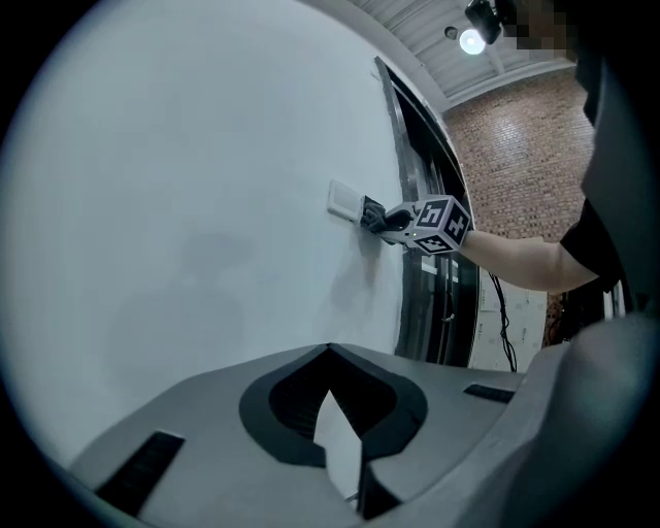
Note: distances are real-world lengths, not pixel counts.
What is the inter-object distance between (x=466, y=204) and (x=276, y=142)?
8.678 feet

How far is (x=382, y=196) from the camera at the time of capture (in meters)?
0.45

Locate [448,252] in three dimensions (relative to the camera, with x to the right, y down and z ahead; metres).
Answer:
(0.202, -0.012, 0.229)

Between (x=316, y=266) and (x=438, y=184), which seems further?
(x=438, y=184)

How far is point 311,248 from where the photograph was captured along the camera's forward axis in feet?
0.99

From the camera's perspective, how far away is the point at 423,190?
1.15 meters

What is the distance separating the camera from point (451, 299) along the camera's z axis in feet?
3.39

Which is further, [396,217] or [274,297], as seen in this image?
[396,217]

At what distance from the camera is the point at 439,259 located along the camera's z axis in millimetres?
1132

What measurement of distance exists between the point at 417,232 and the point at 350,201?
0.18 meters

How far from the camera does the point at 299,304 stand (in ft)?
0.91

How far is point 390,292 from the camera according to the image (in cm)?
42.6

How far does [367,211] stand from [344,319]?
0.853 feet

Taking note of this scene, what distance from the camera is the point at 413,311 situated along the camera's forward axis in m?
0.43

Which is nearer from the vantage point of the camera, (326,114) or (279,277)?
(279,277)

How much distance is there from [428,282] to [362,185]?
3.152 feet

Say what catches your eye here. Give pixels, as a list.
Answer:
- brick wall [516,155]

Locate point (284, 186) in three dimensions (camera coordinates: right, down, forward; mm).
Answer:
(-89, -142, 279)
